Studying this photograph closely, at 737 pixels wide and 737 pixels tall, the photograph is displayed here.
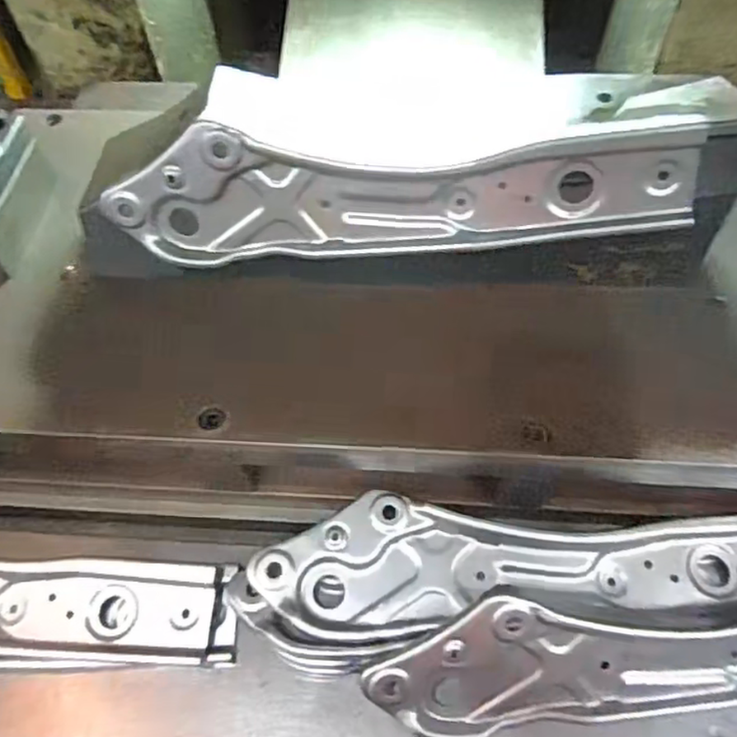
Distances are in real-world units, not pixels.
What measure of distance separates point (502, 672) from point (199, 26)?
105.7cm

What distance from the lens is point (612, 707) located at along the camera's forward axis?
1.587ft

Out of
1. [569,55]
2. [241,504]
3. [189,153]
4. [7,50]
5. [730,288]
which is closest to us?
[189,153]

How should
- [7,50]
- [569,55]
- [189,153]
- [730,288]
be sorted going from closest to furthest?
1. [189,153]
2. [730,288]
3. [7,50]
4. [569,55]

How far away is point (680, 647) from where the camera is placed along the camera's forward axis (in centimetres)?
49.7

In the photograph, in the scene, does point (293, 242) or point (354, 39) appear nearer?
point (293, 242)

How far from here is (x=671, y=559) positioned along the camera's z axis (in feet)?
1.703

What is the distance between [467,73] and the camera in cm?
108.5

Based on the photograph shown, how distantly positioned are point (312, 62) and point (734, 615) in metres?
1.019

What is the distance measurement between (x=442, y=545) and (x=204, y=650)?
0.676 ft

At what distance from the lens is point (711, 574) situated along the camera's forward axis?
1.694 feet

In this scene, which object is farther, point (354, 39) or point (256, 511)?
point (354, 39)

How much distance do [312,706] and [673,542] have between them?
316mm

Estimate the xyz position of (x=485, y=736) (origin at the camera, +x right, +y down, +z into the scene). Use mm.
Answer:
(85, 269, 476)

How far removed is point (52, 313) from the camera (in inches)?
22.79

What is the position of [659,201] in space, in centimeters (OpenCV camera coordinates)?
(21.4, -12.2, 47.7)

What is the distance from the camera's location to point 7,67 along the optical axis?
1.116 m

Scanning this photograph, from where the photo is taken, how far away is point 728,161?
0.449 metres

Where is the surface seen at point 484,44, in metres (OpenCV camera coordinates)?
(0.200, -0.561, 1.124)

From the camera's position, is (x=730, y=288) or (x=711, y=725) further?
(x=730, y=288)

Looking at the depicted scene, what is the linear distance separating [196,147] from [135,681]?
489 millimetres

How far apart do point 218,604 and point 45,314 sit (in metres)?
0.297

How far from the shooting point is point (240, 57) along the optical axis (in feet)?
3.845
